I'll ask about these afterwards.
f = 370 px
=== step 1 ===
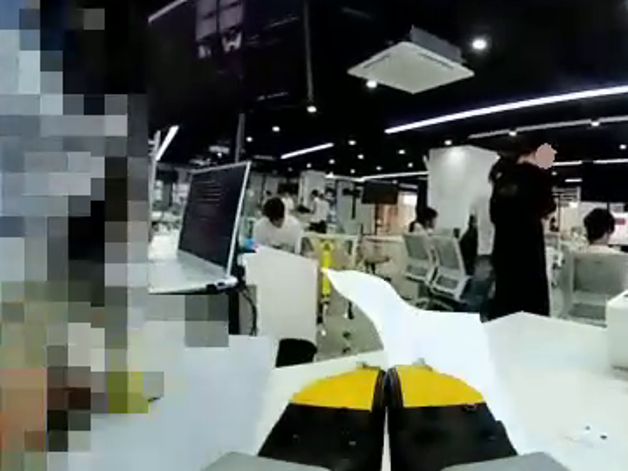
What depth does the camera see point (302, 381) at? 2.0 feet
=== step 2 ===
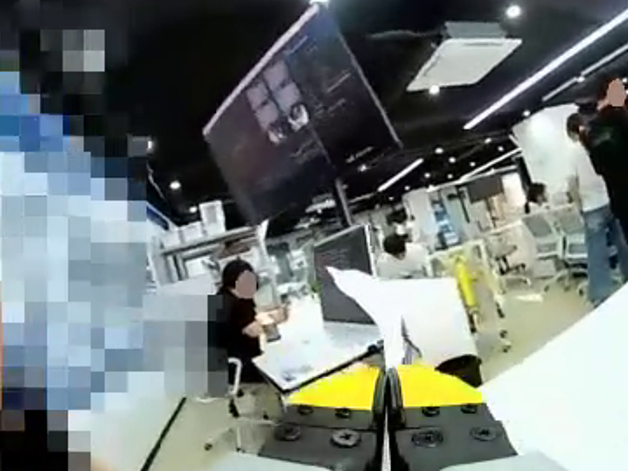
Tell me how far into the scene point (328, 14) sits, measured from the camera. 2.1 feet
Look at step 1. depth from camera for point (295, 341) 7.1 feet
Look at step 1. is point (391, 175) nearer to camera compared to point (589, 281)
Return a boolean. false
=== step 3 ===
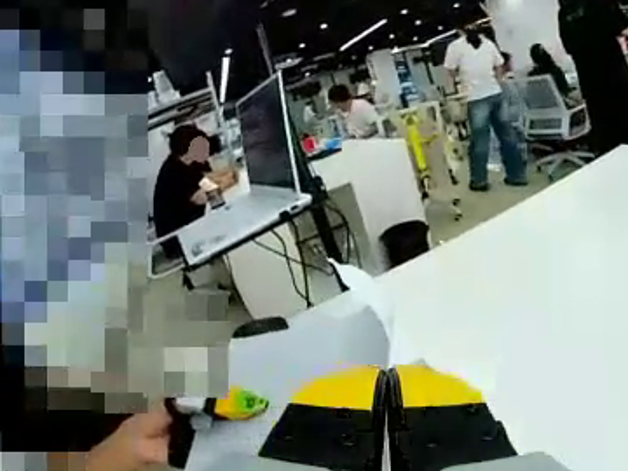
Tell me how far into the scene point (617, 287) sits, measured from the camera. 1.1 feet
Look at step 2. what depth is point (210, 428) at 8.8 feet
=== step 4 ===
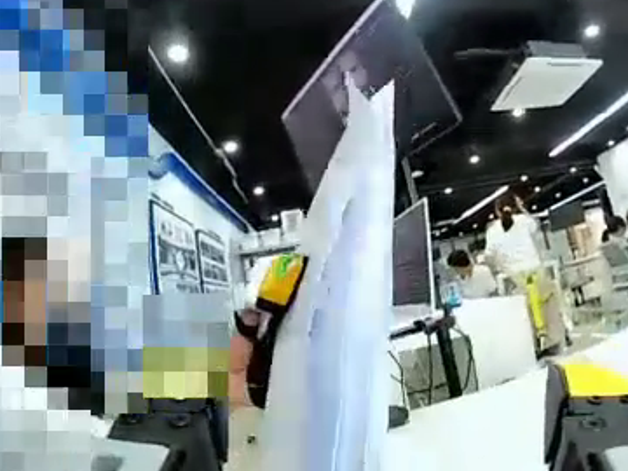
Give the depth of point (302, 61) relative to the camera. 9.4 feet
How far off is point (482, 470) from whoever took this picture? 1.0 feet
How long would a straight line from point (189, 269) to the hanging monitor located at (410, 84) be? 10.1 feet
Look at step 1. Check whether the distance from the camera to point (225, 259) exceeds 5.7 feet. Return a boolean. false
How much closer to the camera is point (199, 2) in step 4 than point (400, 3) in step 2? 1.1 feet
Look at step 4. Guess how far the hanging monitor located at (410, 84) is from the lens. 2.4 feet
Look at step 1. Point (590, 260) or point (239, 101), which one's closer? point (239, 101)
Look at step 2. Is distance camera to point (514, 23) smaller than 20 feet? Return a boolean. true
